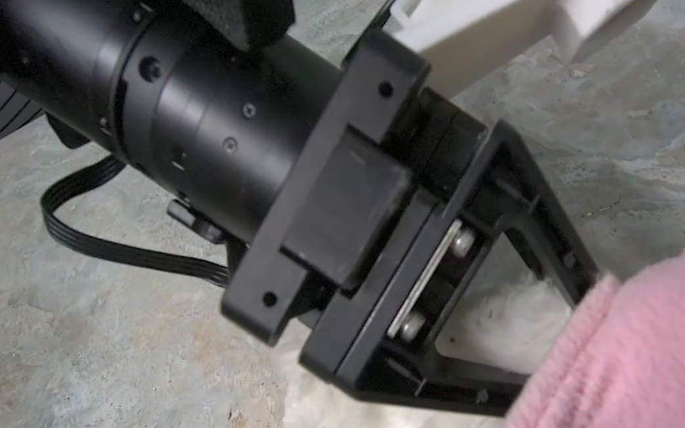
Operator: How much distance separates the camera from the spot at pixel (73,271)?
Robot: Around 36.8 centimeters.
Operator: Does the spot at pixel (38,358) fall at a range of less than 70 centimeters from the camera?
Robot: Yes.
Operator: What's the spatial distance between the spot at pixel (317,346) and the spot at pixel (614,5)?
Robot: Best guess: 11.2 centimeters.
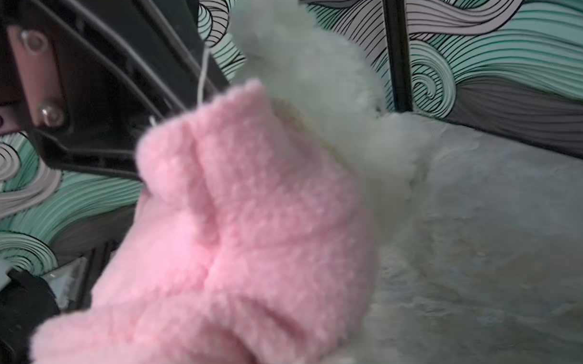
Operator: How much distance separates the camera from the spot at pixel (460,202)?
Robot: Around 49.1 centimeters.
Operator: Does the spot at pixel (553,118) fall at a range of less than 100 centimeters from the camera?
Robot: Yes.
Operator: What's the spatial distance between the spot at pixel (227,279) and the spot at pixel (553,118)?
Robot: Best guess: 65.2 centimeters.
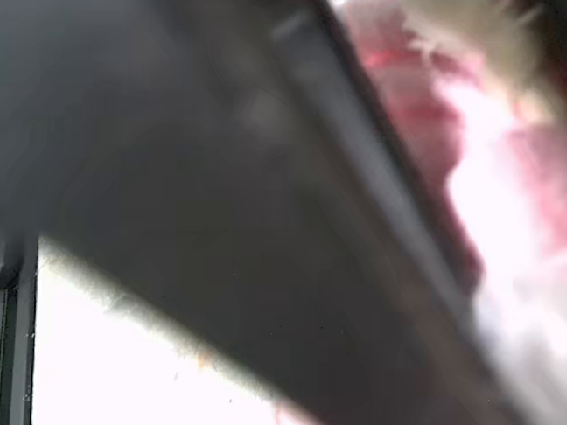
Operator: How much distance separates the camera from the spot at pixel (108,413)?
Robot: Around 31.0 centimeters.
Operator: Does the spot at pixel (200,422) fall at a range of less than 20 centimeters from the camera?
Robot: No.
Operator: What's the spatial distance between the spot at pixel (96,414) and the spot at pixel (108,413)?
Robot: Best guess: 0.7 centimeters.
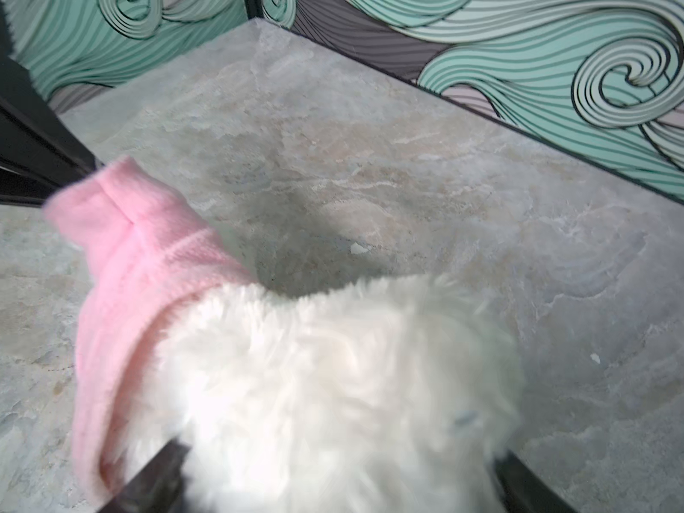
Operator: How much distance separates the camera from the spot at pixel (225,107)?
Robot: Around 48.4 centimeters.
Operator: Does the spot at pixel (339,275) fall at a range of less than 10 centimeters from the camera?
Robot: No.
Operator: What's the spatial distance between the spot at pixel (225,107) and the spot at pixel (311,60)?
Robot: Best guess: 20.2 centimeters.
